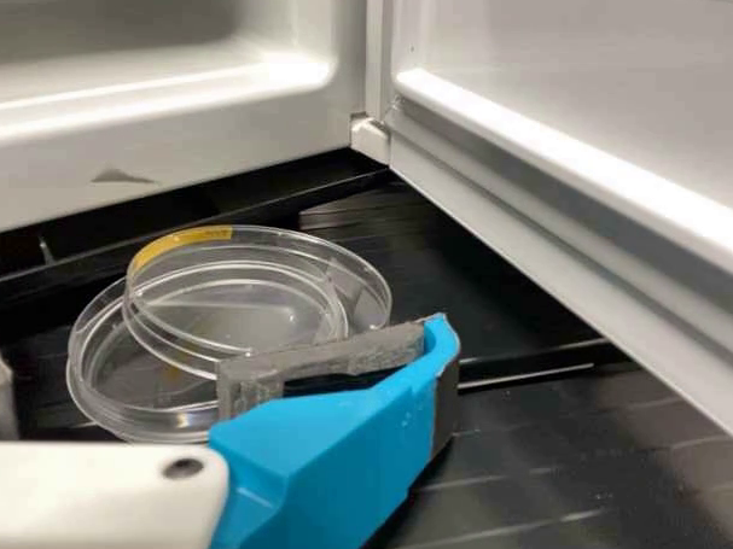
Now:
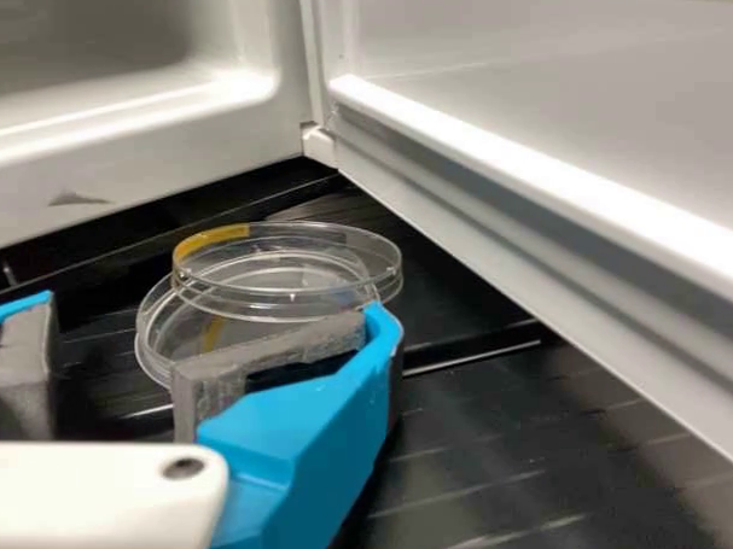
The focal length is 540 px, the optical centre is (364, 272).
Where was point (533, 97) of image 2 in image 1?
[650, 114]
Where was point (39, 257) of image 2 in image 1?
[75, 234]
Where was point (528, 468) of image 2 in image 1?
[588, 507]
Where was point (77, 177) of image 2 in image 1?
[122, 155]
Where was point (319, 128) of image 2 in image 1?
[371, 120]
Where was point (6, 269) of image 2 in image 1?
[42, 244]
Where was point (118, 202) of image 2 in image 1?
[163, 182]
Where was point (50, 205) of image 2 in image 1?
[93, 181]
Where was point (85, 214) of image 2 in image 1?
[125, 193]
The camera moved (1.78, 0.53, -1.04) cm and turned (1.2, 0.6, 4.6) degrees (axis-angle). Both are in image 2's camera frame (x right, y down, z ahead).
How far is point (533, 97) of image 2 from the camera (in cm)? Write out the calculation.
Match in image 1: (650, 114)
Lens distortion: small
Corrected for the turn = (650, 114) rotated by (-1.2, -0.6, -4.6) degrees = (628, 105)
Parallax in x = 628 - 533 = 95 px
Pixels from centre = 628 - 364 = 264 px
Depth = (focal length × move right - pixels from centre × move ahead) / parallax = (540 × 1.78 - 264 × (-1.04)) / 95 = (961.2 - (-274.56)) / 95 = 1235.76 / 95 = 13.0 cm
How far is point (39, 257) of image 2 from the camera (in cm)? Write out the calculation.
Match in image 1: (75, 234)
Lens distortion: small
Corrected for the turn = (75, 234) rotated by (-1.2, -0.6, -4.6) degrees = (66, 269)
Parallax in x = 66 - 39 = 27 px
Pixels from centre = 66 - 364 = -298 px
Depth = (focal length × move right - pixels from centre × move ahead) / parallax = (540 × 1.78 - (-298) × (-1.04)) / 27 = (961.2 - 309.92) / 27 = 651.28 / 27 = 24.1 cm
